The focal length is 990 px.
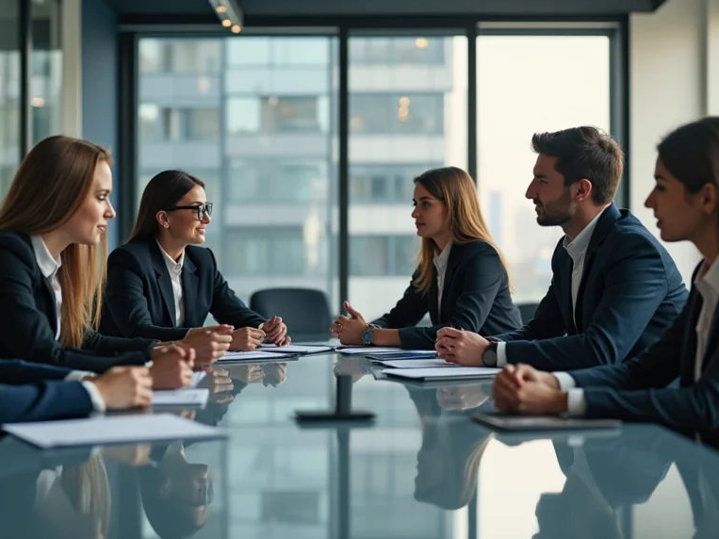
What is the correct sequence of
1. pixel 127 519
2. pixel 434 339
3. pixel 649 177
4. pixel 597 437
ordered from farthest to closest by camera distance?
pixel 649 177 > pixel 434 339 > pixel 597 437 > pixel 127 519

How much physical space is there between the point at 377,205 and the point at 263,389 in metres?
5.06

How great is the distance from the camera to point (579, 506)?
1195 millimetres

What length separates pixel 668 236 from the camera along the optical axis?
219cm

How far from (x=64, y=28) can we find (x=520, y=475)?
231 inches

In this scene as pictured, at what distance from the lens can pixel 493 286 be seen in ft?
13.0

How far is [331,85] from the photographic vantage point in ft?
24.0

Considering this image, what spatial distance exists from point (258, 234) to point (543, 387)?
562cm

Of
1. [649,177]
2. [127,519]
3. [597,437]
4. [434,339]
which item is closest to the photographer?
[127,519]

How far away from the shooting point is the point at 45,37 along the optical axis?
6298 millimetres

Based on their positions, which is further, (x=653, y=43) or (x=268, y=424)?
(x=653, y=43)

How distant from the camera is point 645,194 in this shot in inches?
280

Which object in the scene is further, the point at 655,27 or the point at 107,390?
the point at 655,27

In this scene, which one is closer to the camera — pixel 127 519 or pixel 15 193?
pixel 127 519

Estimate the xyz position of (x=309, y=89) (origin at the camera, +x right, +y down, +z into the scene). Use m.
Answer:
(-0.37, -1.33, 7.31)

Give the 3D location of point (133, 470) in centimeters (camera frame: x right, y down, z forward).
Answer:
(-31, 28, 134)

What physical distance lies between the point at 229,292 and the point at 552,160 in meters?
1.65

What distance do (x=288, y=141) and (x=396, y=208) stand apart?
941mm

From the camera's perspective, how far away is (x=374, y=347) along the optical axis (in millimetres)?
3751

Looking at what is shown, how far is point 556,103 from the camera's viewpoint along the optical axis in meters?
7.40

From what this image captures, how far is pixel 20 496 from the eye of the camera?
47.0 inches

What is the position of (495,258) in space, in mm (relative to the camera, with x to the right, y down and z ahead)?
(550, -44, 4050)

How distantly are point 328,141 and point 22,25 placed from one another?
93.0 inches
